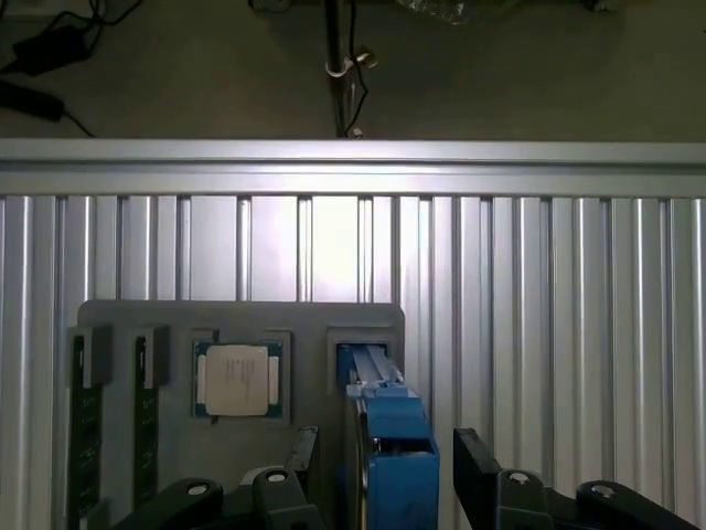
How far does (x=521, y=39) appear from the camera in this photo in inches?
44.24

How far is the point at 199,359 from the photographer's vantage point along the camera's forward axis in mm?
262

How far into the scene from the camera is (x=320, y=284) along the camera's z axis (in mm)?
281

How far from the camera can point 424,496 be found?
0.119 m

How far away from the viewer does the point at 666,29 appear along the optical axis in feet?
3.741

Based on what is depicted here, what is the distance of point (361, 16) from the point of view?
43.99 inches

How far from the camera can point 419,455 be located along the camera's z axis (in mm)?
120

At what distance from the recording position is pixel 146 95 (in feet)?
3.673

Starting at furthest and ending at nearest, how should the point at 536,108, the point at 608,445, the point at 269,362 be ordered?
the point at 536,108 → the point at 608,445 → the point at 269,362

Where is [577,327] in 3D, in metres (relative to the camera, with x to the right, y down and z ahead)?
(0.148, 0.038, 0.284)

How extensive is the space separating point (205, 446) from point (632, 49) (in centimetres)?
138.6

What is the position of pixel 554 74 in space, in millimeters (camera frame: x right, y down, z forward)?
(527, -510, 1121)

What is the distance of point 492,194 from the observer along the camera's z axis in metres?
0.286

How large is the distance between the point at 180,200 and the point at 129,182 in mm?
34

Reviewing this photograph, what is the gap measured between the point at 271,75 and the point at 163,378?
3.407ft

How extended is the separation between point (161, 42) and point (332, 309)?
116.5 centimetres

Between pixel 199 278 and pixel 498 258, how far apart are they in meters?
0.195

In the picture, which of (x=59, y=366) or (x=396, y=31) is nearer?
(x=59, y=366)

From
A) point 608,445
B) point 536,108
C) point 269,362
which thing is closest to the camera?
point 269,362

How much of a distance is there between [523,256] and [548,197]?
0.144 feet

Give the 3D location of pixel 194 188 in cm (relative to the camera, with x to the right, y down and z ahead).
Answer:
(-10.2, -5.3, 28.1)

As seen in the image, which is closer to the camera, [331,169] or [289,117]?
[331,169]
